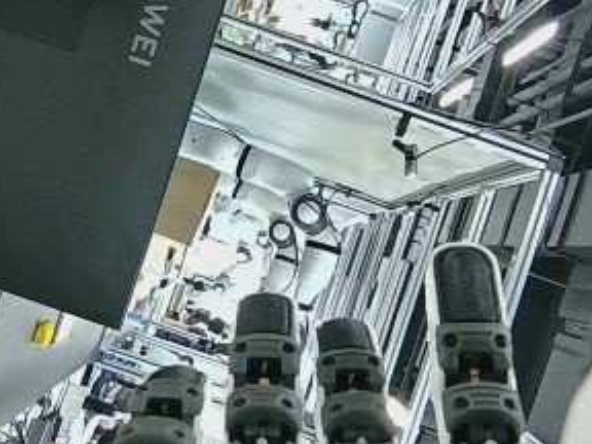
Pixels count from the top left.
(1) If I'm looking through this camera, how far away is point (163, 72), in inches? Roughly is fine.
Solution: 29 inches.
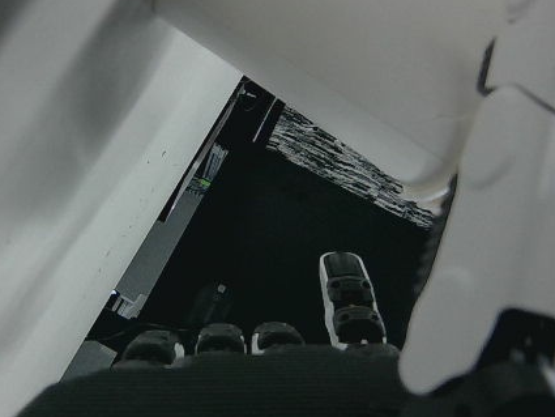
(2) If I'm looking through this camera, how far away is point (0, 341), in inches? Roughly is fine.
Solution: 9 inches.
